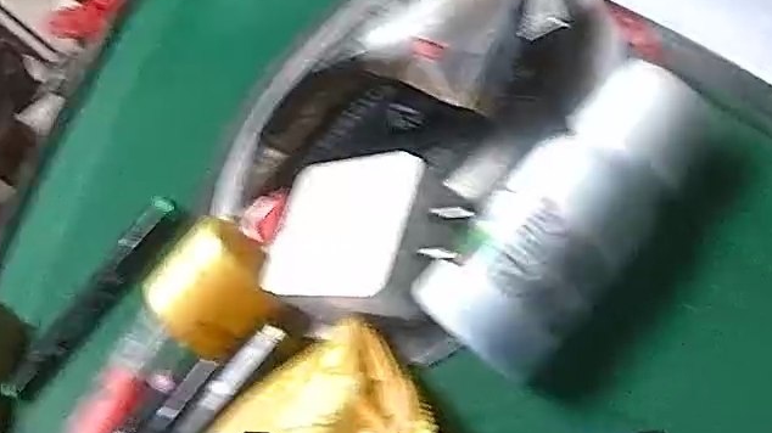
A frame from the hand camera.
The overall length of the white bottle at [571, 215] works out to 0.074m.
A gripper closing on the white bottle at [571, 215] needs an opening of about 0.031m.
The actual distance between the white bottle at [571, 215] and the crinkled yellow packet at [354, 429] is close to 0.070m.
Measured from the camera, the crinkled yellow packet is 0.173m away.
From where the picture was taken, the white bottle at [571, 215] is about 0.153m away.
